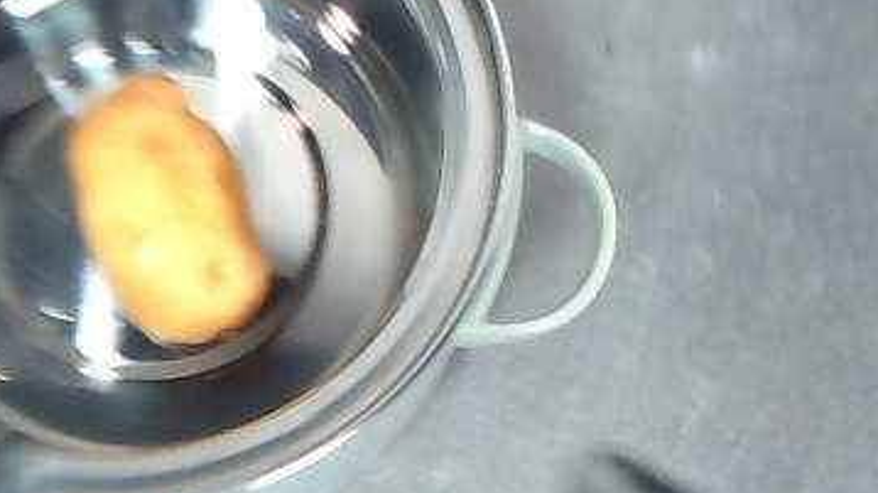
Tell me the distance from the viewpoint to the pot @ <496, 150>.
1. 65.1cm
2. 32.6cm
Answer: 2
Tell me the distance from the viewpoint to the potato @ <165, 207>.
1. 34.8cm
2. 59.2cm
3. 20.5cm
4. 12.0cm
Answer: 1
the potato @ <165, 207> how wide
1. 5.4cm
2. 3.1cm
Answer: 1
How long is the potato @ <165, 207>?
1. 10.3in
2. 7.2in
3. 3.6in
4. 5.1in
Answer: 3
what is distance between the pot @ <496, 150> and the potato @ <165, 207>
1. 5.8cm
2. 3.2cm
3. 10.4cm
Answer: 3
